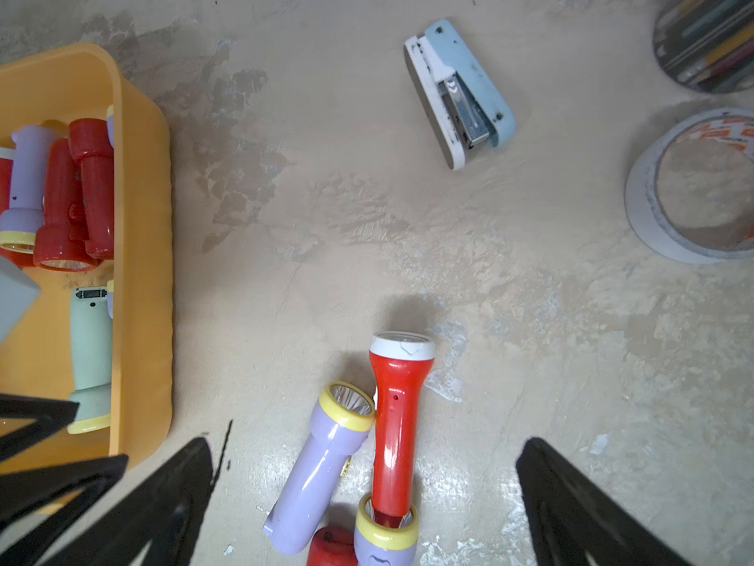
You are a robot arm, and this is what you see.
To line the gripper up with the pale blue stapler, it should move seven centimetres right and nine centimetres up.
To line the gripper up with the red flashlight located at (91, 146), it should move twenty-six centimetres left and six centimetres up.
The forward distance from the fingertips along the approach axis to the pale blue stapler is twenty-one centimetres.
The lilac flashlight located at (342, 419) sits fourteen centimetres from the gripper's fingertips.
